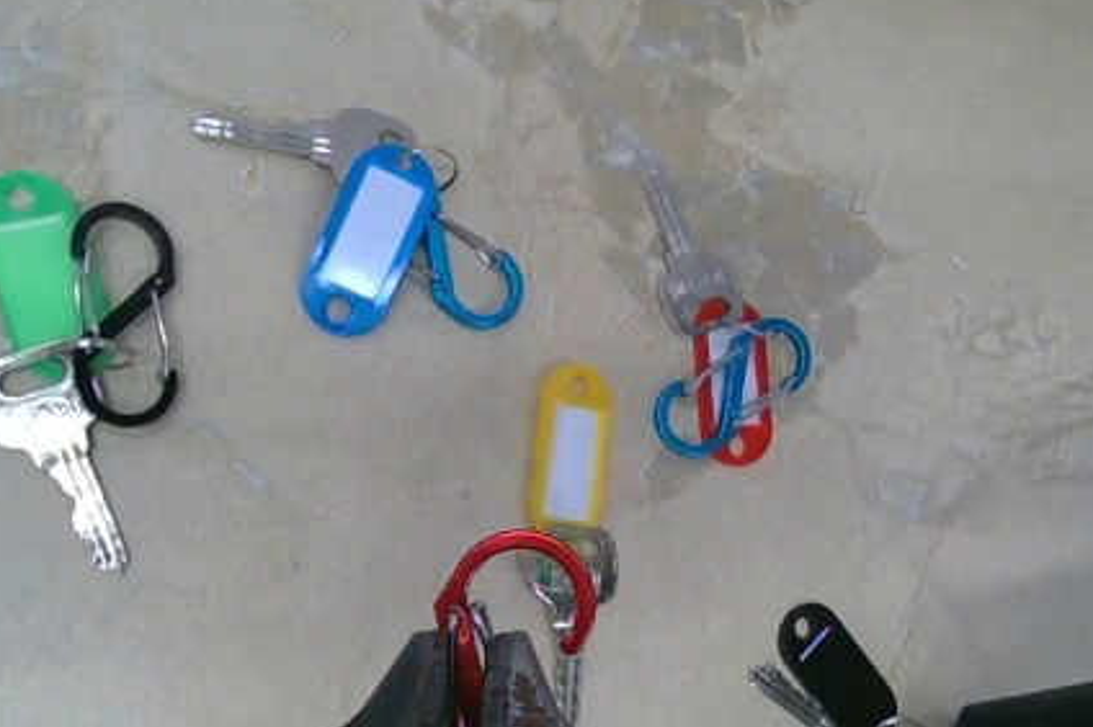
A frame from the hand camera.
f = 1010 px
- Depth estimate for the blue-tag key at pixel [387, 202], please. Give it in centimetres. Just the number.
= 24.4
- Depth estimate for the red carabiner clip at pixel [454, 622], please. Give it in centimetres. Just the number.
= 14.7
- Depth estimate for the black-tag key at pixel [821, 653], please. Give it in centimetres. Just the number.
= 29.3
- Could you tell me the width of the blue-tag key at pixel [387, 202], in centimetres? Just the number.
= 2.2
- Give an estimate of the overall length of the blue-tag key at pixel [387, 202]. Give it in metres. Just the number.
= 0.049
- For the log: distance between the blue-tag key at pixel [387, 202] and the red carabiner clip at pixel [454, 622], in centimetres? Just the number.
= 13.4
